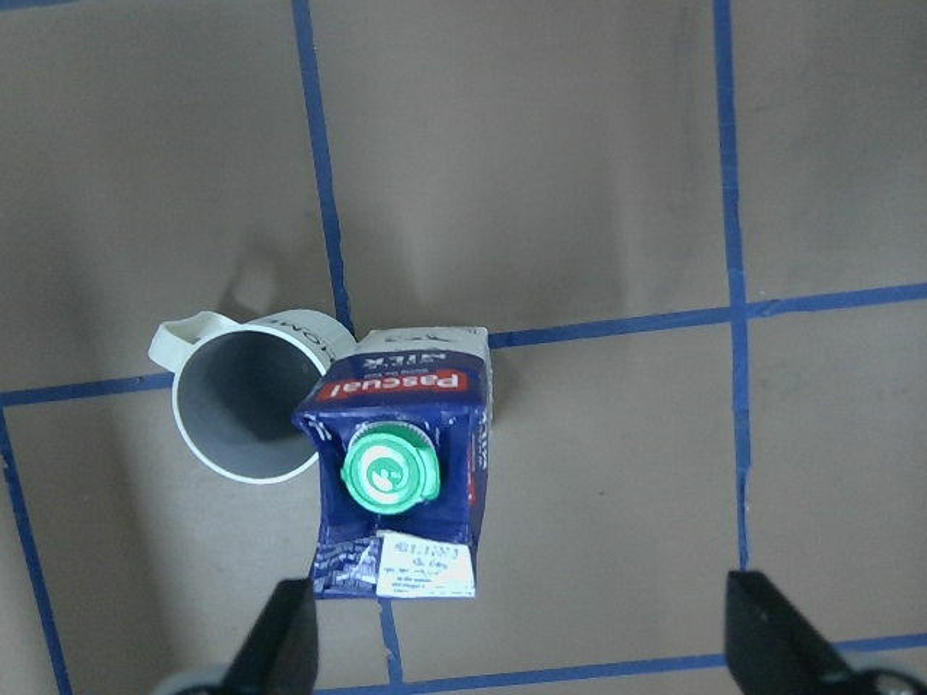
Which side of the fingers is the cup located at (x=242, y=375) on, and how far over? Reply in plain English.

The sideways correction needed to align the end effector with the cup located at (x=242, y=375) is 5.9 in to the left.

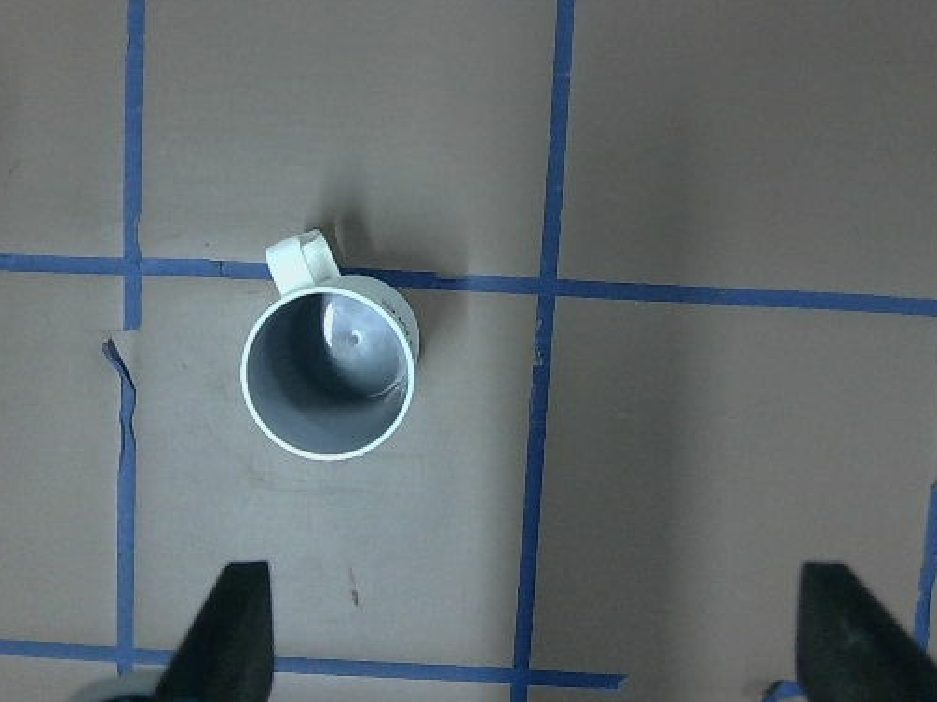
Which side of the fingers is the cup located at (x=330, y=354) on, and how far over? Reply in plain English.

The sideways correction needed to align the end effector with the cup located at (x=330, y=354) is 3.6 in to the left.

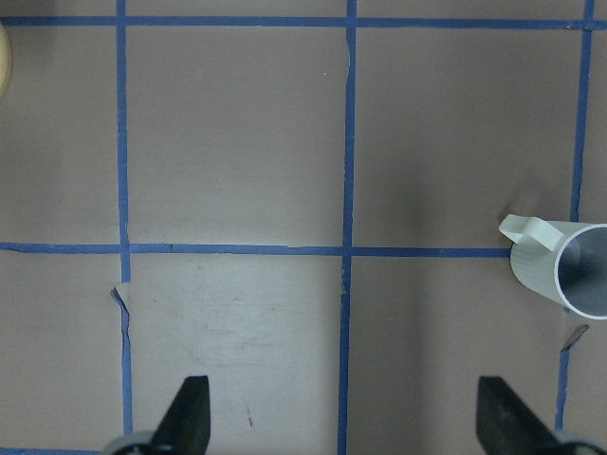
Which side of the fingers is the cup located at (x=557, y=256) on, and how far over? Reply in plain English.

The sideways correction needed to align the end effector with the cup located at (x=557, y=256) is 7.9 in to the right.

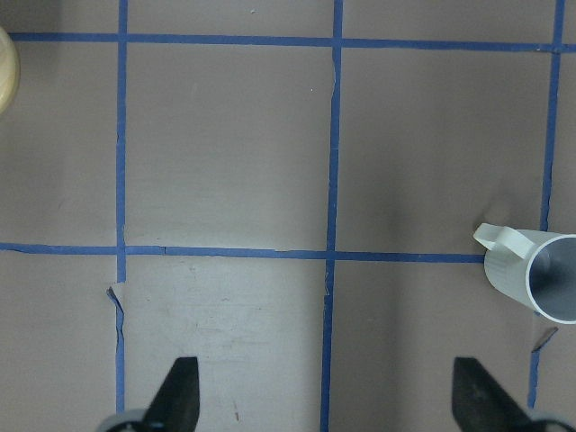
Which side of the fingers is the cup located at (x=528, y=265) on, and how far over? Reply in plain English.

The sideways correction needed to align the end effector with the cup located at (x=528, y=265) is 8.0 in to the right.

